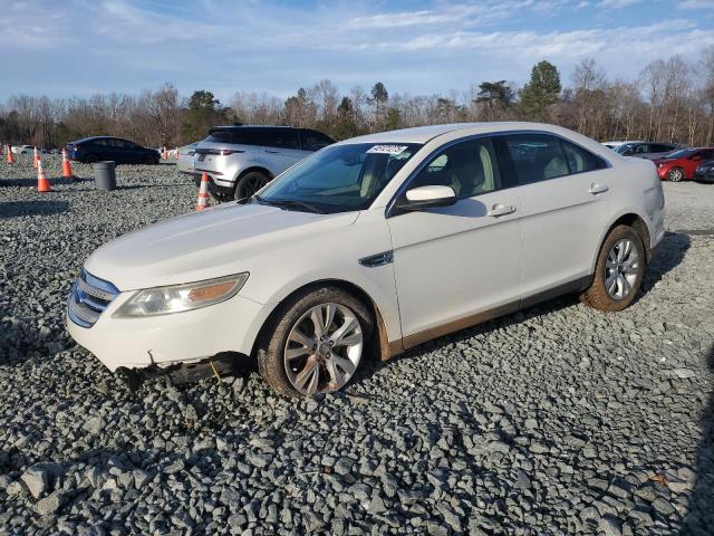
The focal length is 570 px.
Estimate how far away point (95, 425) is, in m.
3.246
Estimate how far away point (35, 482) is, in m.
2.691
